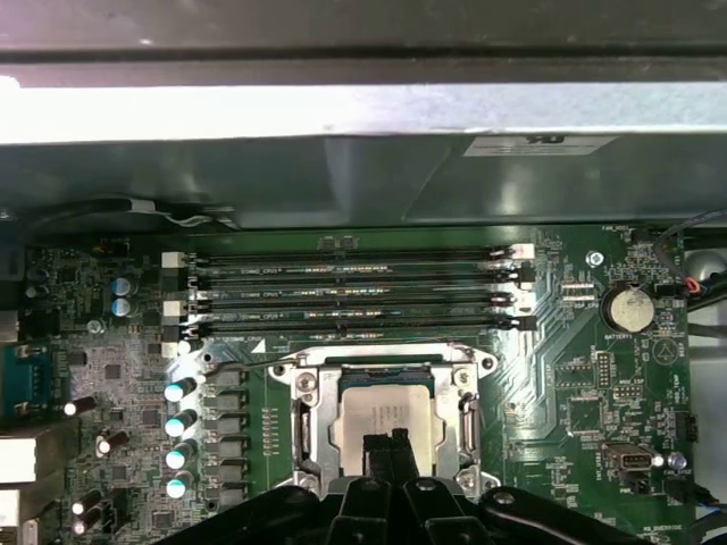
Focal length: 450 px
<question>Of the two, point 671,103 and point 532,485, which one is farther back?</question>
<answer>point 532,485</answer>
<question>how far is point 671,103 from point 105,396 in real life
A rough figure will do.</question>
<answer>around 224 millimetres</answer>
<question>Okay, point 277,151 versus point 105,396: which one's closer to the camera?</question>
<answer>point 277,151</answer>
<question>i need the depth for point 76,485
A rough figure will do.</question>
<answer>around 199 millimetres</answer>
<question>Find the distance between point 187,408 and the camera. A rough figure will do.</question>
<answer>around 201 millimetres</answer>
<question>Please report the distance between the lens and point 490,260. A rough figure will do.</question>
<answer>around 203 millimetres</answer>
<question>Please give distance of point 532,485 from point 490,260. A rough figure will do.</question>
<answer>around 105 millimetres</answer>
